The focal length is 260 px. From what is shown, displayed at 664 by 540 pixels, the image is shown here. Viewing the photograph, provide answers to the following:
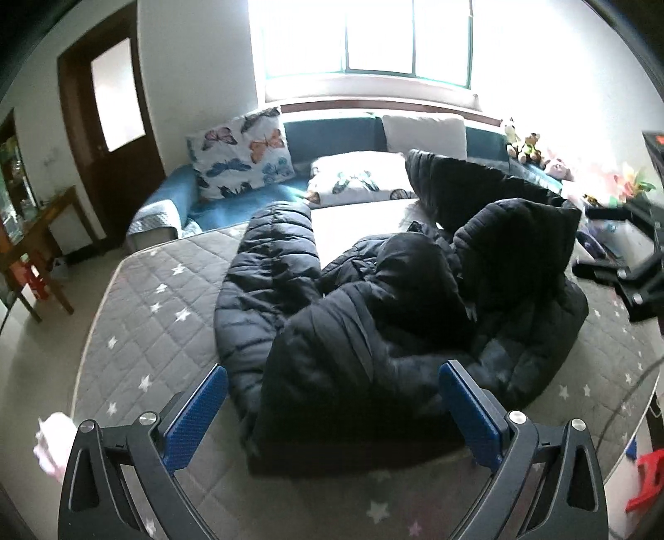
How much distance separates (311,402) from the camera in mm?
172

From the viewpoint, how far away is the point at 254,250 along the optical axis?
16.97 inches

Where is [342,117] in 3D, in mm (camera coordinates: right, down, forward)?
(63, -1173, 1518)

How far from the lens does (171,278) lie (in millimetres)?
439

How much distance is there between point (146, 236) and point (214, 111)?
1008 mm

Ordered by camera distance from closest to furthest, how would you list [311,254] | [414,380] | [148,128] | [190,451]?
[190,451] < [414,380] < [311,254] < [148,128]

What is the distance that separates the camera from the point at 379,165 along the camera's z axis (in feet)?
4.54

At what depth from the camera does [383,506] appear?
18.8 cm

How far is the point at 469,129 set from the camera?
5.208 feet

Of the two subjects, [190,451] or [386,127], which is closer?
[190,451]

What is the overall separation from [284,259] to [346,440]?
287 mm

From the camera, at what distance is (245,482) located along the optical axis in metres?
0.21

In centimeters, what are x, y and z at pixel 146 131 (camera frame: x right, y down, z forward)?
(-135.1, -112.3, 124.4)

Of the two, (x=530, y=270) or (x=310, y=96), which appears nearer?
(x=530, y=270)

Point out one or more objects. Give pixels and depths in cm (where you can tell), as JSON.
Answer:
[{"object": "blue sofa", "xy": [232, 204], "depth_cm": 142.4}, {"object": "wooden desk", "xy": [37, 232]}, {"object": "grey star-patterned mattress", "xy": [157, 315], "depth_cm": 37.5}, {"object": "large black quilted puffer coat", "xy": [374, 315], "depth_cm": 22.6}, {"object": "butterfly pillow", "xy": [240, 153], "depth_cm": 142.4}]

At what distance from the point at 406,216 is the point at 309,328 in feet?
1.45

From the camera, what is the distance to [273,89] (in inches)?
72.54

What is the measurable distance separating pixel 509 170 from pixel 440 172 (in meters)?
2.04
